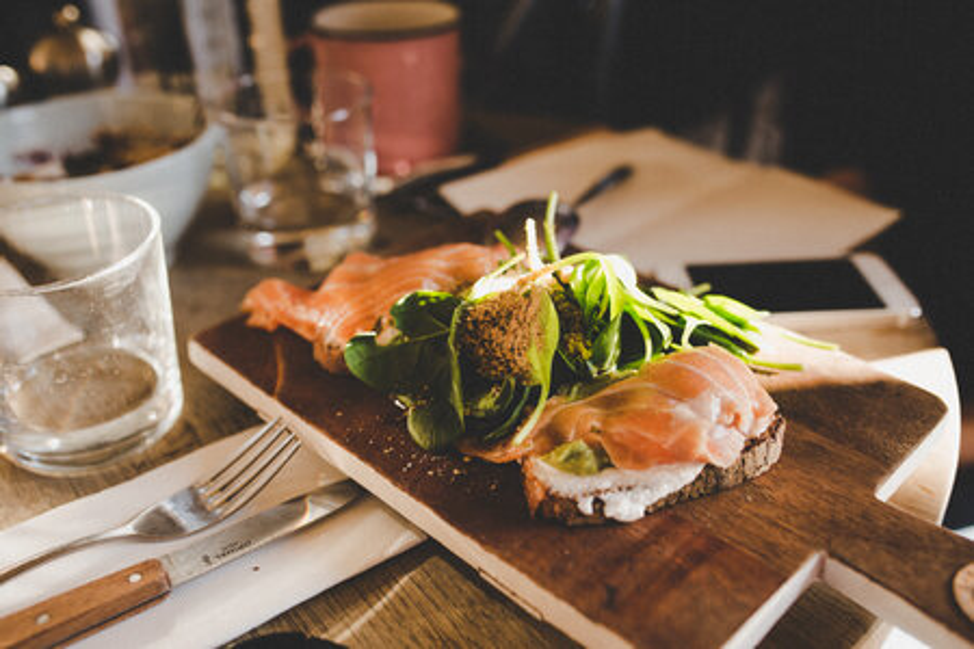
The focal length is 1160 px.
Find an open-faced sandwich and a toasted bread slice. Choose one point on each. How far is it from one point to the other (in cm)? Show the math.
Open-faced sandwich: at (548, 371), depth ≈ 38.9 cm
Toasted bread slice: at (698, 487), depth ≈ 37.8 cm
Offset in the image plane ≈ 6.1 cm
Depth offset = 38.9 - 37.8 = 1.1 cm
Distance = √(offset in the image plane² + depth offset²) = √(6.1² + 1.1²) = 6.2 cm
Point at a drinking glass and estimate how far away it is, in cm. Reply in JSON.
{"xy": [299, 165], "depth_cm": 62.8}
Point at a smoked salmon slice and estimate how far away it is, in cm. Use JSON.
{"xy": [661, 414], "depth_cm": 37.4}
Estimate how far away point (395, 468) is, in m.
0.40
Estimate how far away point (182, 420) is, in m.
0.46
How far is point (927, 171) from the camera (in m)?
0.79
